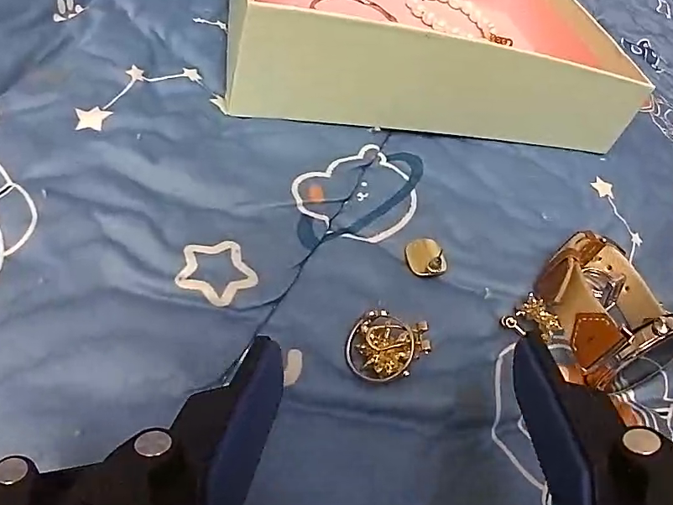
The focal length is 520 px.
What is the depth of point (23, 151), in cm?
12.9
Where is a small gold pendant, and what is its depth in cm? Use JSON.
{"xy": [426, 255], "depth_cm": 17.3}
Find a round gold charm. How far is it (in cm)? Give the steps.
Location: (388, 346)
Endpoints: (349, 337), (416, 358)
Apparent size = sqrt((416 - 349)^2 + (358 - 337)^2) = 70 px
True size: about 2.0 cm
Depth = focal length * true size / apparent size = 520 * 2.0 / 70 = 14.9 cm
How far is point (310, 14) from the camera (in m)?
0.16
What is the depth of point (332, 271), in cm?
15.5
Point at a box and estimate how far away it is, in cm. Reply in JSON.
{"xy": [416, 72], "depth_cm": 19.5}
